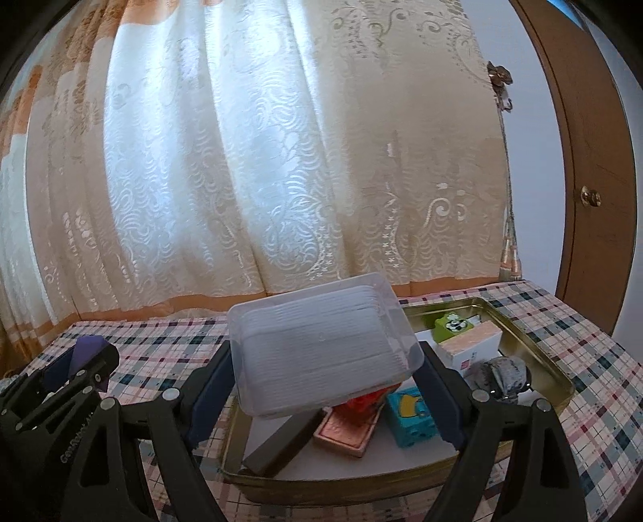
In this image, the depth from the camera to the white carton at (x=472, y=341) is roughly 0.211 m.
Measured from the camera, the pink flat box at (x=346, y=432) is 0.168 m away.
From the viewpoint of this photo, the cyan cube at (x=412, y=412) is 0.162 m away.
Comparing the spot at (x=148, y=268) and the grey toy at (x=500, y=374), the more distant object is the spot at (x=148, y=268).
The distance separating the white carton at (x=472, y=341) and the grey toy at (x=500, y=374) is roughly 0.057 m.
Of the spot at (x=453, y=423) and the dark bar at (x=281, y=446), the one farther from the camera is the dark bar at (x=281, y=446).
